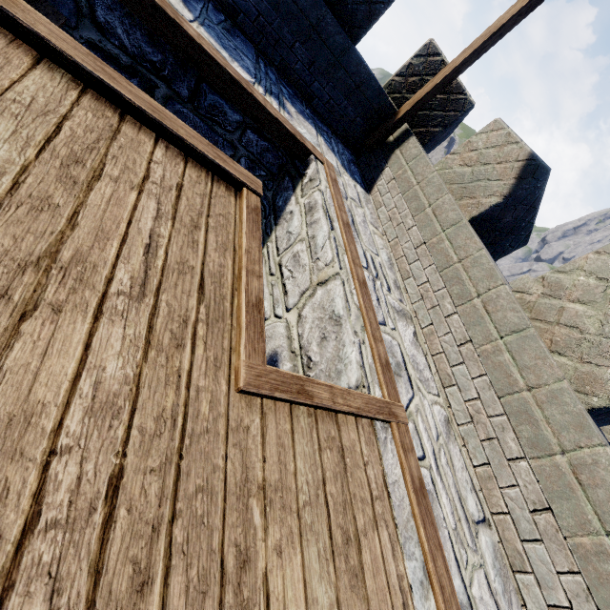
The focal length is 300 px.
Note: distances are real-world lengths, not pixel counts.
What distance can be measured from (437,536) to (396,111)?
220 inches

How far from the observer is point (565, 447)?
2.44 m

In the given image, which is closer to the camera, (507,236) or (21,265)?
(21,265)

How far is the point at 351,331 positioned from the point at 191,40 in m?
3.15

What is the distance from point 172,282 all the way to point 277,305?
1.98m

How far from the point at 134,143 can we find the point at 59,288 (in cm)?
104

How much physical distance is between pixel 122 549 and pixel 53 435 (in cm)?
38

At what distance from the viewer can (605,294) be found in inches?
110

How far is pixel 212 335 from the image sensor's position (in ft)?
4.72

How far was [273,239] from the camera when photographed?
3.97 m

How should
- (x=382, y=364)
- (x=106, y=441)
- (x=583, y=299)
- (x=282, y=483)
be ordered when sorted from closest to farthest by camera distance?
(x=106, y=441) < (x=282, y=483) < (x=382, y=364) < (x=583, y=299)

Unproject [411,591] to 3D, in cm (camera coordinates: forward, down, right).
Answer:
(159, 149, 55)

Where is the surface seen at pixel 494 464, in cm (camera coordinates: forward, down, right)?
(273, 143, 169)

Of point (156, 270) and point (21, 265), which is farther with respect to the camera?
point (156, 270)

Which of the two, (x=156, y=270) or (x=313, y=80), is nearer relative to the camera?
(x=156, y=270)

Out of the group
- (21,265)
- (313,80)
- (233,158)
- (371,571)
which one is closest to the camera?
(21,265)

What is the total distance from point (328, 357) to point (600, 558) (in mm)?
2322

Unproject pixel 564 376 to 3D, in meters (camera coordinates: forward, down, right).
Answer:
(2.81, 0.65, 2.39)

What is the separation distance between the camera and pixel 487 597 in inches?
80.4

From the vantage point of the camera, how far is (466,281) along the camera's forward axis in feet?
11.4

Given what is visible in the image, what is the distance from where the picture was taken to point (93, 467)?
0.90 metres

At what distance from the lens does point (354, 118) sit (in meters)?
5.37

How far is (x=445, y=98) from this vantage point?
5.27m
